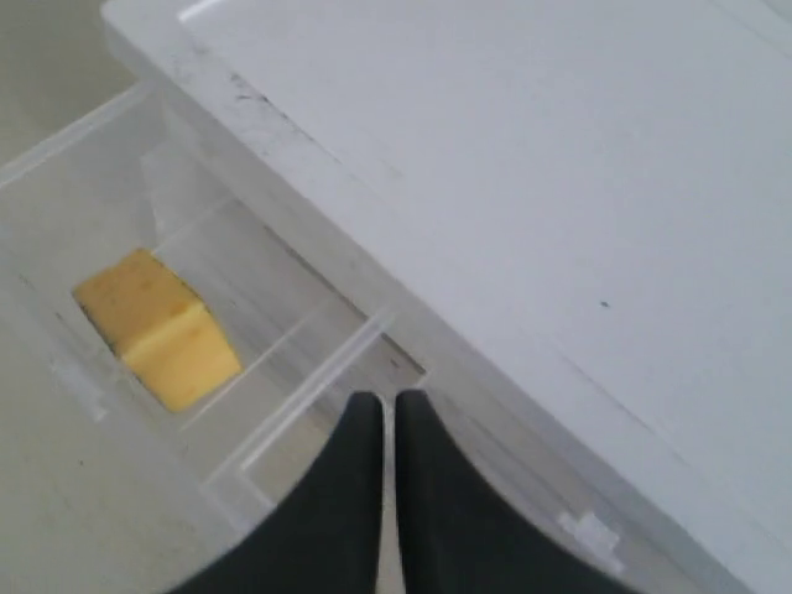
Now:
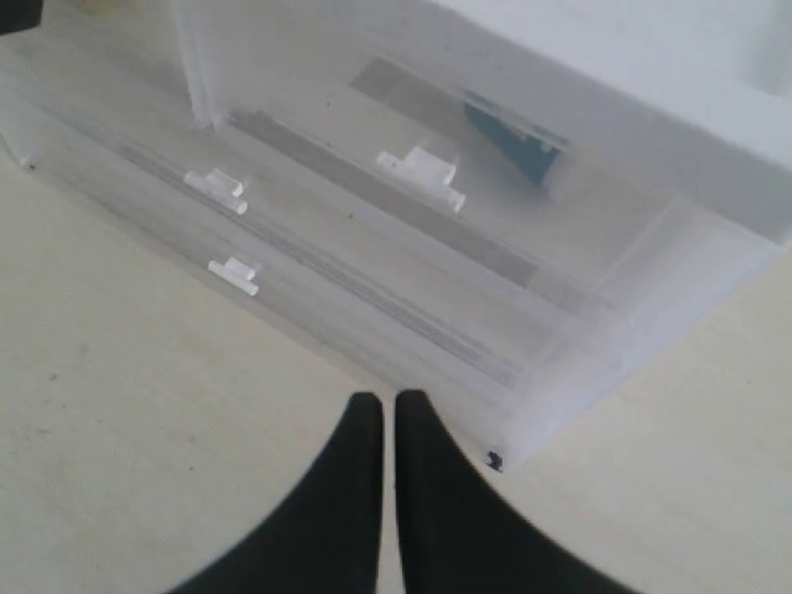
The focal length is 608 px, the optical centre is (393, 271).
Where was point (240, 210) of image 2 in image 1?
hidden
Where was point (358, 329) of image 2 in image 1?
hidden
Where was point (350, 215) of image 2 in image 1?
hidden
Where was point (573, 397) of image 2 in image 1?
out of view
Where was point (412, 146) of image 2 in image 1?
[588, 507]
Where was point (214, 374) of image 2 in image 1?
hidden
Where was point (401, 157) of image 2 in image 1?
[578, 517]
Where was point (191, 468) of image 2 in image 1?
out of view
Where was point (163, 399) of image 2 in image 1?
hidden
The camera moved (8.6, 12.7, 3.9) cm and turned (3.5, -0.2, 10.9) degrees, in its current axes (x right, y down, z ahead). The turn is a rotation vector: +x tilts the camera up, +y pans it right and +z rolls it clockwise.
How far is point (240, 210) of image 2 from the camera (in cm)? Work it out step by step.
Same point in image 1: hidden, so can't triangulate
Depth by eye ≈ 26.2 cm
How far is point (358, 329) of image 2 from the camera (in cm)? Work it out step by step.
Same point in image 1: hidden, so can't triangulate
Depth by eye ≈ 30.4 cm
